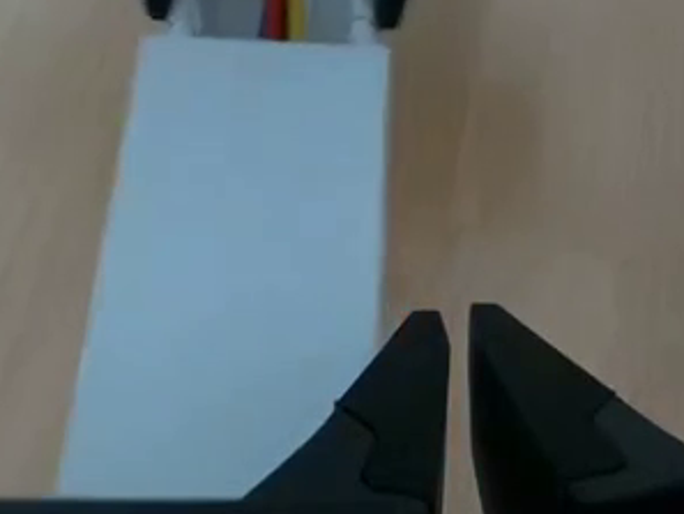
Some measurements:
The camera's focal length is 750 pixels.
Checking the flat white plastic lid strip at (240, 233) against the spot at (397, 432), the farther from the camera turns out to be the flat white plastic lid strip at (240, 233).
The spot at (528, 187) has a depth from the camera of 0.195 metres.
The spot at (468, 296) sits 0.181 metres from the camera.
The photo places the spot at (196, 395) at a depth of 0.121 metres.
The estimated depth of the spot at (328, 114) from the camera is 0.144 metres.
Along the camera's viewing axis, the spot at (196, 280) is 0.129 metres out.
